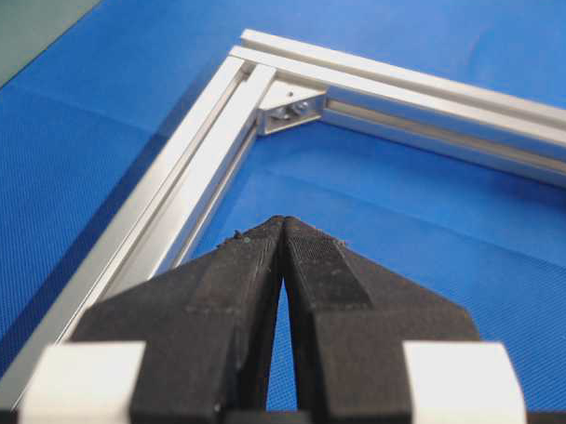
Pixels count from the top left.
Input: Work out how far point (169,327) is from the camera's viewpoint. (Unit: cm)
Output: 7.3 centimeters.
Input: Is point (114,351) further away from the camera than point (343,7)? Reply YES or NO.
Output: NO.
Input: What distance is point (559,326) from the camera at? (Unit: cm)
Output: 25.3 centimeters.
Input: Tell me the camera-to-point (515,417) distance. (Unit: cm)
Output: 6.2 centimeters.
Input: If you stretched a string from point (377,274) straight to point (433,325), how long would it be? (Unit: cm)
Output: 2.2 centimeters.
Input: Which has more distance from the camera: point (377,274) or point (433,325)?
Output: Point (377,274).
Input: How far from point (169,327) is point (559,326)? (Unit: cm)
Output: 22.5 centimeters.
